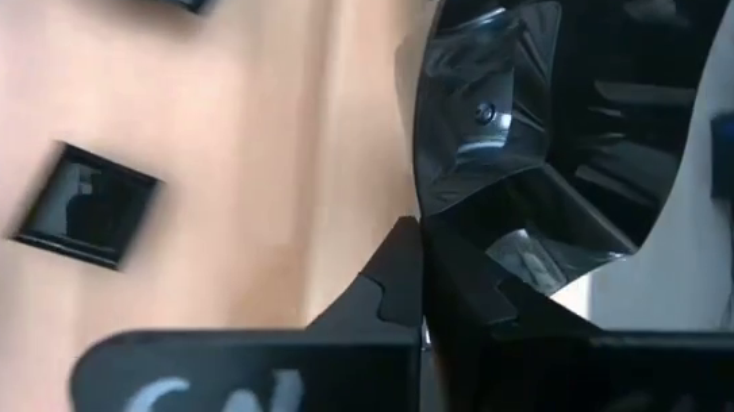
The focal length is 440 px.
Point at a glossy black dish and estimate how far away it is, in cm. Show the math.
Location: (88, 210)
Edge pixels: (67, 256), (105, 159)
Size in the image = √((105 - 67)² + (256 - 159)²) = 104 px
Physical size ≈ 6.4 cm
Depth = focal length × physical size / size in the image = 440 × 6.4 / 104 = 27.1 cm
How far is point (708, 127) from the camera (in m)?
2.323
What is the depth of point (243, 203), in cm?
32.9
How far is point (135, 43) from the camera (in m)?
0.296
